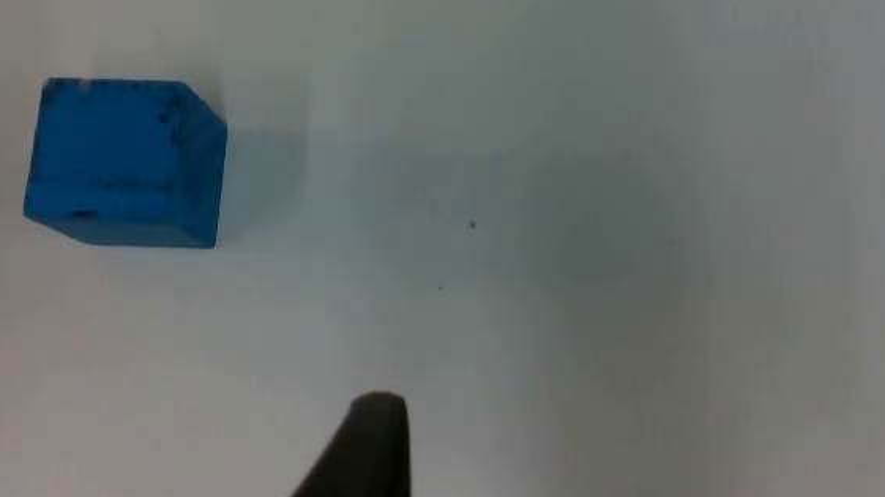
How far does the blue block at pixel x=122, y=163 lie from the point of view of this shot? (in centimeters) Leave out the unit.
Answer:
32.4
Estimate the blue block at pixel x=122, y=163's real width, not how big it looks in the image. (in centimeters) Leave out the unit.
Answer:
6.8
